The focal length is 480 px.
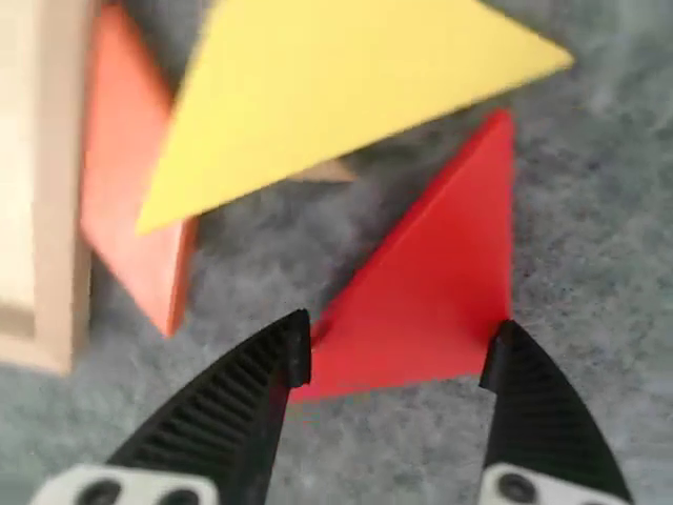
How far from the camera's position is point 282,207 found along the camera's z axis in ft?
0.402

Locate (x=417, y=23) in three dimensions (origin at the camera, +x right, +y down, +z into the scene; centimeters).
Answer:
(1.7, -4.4, 9.6)

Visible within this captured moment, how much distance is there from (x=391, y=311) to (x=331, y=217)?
0.029m

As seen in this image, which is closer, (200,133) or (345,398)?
(200,133)

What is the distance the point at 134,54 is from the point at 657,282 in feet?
0.465

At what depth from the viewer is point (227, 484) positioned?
7.6 centimetres

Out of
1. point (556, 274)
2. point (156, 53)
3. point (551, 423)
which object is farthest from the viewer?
point (556, 274)

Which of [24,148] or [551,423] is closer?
[551,423]

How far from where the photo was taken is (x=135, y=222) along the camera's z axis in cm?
11.5

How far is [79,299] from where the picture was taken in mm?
128

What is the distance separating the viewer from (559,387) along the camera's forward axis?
9.6cm

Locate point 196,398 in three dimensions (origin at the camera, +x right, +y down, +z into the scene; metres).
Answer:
(-0.026, 0.029, 0.093)

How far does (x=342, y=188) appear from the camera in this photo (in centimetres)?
12.0

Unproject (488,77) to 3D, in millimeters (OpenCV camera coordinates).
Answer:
(33, -35, 100)

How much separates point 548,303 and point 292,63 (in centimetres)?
9.3

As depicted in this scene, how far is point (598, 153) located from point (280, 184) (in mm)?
77

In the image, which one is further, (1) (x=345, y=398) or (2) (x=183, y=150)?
(1) (x=345, y=398)

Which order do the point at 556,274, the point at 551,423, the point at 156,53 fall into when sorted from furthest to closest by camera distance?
the point at 556,274 > the point at 156,53 > the point at 551,423

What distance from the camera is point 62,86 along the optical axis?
0.337 ft

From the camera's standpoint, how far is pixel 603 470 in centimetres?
7.7

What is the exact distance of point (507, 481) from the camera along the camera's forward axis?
74 millimetres

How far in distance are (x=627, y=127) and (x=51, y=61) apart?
129 millimetres

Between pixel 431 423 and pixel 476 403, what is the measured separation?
0.016m
